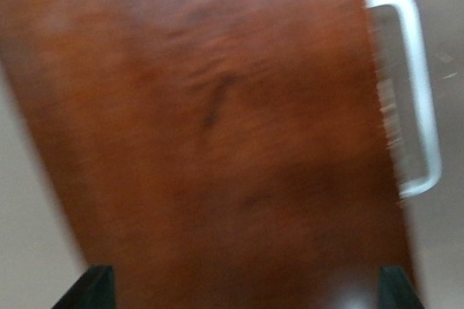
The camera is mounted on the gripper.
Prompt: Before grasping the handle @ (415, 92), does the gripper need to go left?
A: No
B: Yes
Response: A: No

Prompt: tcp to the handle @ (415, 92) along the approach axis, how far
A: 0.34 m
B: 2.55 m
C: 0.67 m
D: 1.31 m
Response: A: 0.34 m

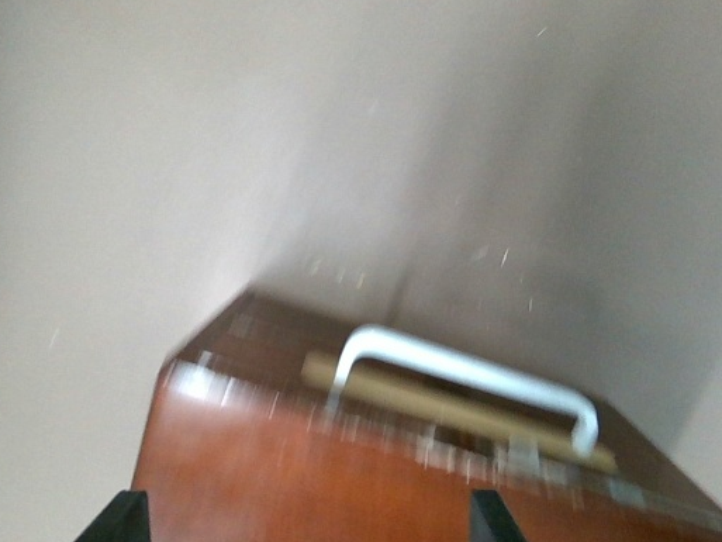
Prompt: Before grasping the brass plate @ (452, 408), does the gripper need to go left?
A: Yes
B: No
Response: B: No

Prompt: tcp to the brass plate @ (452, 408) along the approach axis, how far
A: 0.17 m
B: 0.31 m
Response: A: 0.17 m

